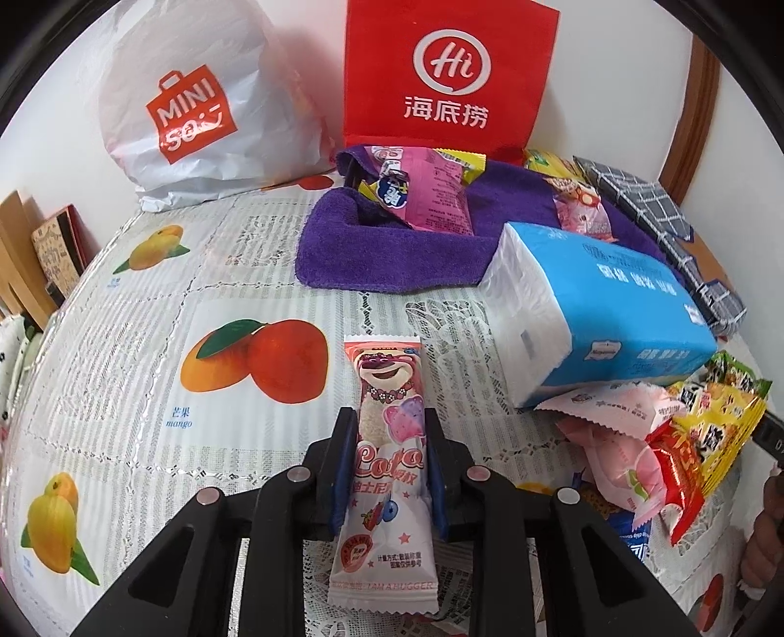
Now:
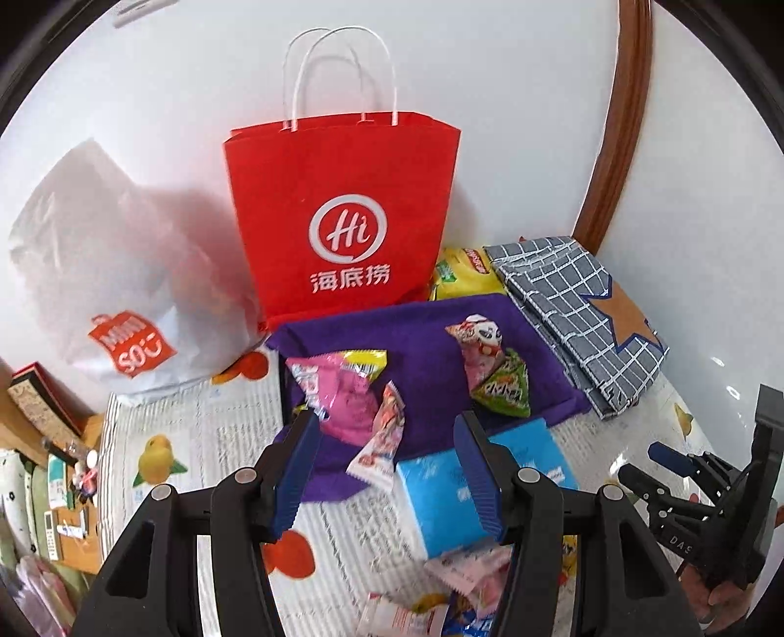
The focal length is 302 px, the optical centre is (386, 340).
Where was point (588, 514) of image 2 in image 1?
on the gripper
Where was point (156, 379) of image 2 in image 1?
[197, 168]
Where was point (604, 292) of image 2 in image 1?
[687, 237]
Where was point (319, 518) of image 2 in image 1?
[358, 313]
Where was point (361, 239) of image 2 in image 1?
[464, 74]
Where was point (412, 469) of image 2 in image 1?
[529, 228]
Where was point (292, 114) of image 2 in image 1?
out of view
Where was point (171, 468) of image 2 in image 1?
[171, 252]
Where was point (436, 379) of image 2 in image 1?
hidden
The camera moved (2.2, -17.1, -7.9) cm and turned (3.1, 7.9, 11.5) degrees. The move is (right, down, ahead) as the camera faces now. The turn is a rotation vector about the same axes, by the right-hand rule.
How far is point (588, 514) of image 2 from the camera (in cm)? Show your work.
Match in image 1: it moves with the camera, so can't triangulate
Depth ≈ 5.8 cm
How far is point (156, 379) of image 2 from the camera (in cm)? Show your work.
Match in image 1: (197, 168)
Lens distortion: too large to triangulate
Depth ≈ 28.6 cm
